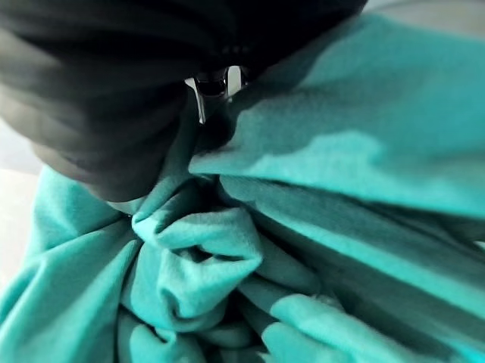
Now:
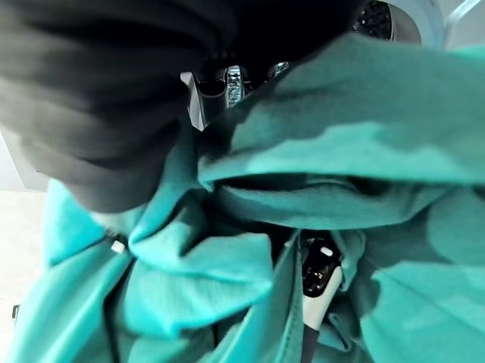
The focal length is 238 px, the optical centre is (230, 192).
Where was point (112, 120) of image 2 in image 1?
on the gripper
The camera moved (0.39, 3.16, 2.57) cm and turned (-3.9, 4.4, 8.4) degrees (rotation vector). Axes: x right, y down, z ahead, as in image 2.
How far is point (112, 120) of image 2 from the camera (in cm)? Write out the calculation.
In image 1: it moves with the camera, so can't triangulate
Estimated depth ~ 8.0 cm
